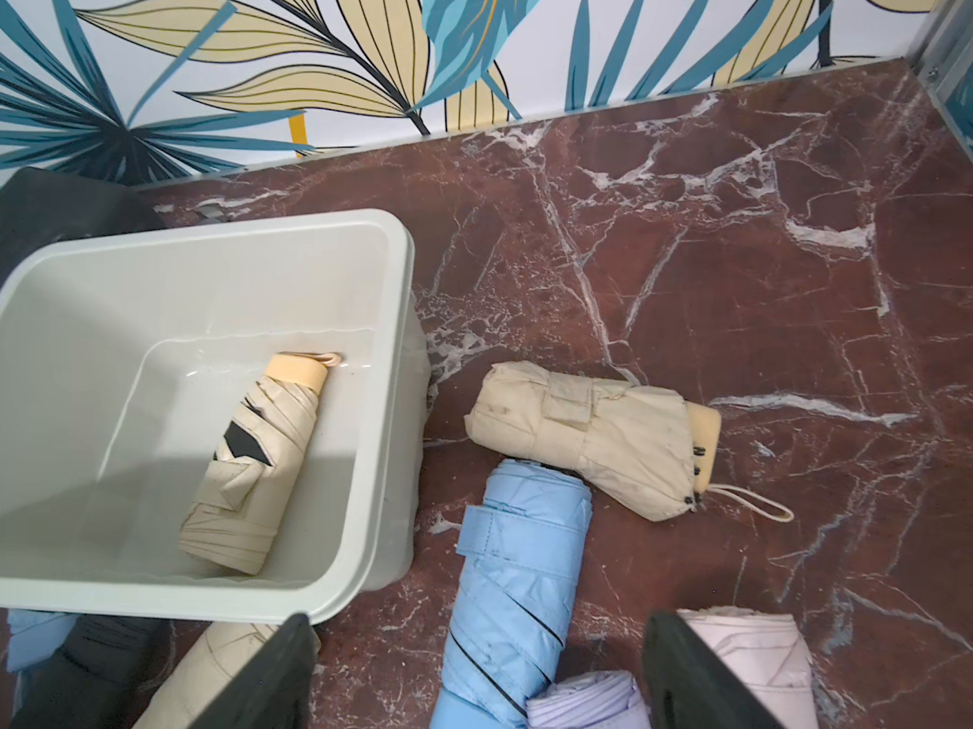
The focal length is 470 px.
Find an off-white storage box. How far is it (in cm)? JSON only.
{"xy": [33, 507], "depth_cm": 32.2}
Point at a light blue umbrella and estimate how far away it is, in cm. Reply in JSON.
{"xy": [521, 539], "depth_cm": 29.2}
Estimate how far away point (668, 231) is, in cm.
42.1
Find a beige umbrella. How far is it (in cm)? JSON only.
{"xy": [622, 433], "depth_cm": 29.3}
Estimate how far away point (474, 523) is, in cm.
30.9
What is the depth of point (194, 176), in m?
0.604
